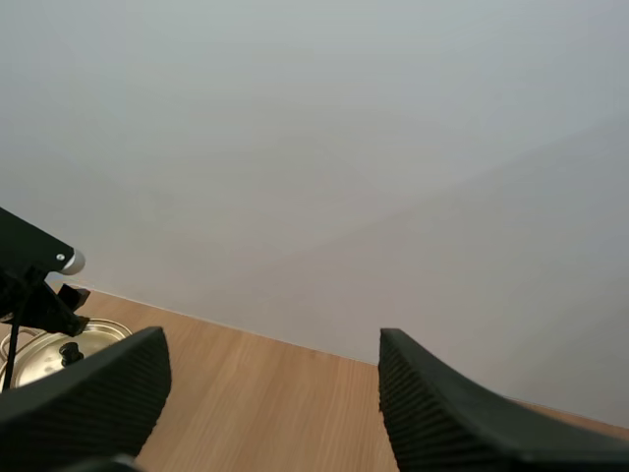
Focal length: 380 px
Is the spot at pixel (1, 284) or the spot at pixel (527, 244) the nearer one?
spot at pixel (1, 284)
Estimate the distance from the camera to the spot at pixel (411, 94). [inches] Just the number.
16.6
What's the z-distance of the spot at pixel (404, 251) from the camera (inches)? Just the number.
21.0
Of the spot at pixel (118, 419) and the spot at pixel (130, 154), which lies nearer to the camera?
spot at pixel (118, 419)
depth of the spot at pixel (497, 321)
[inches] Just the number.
21.8
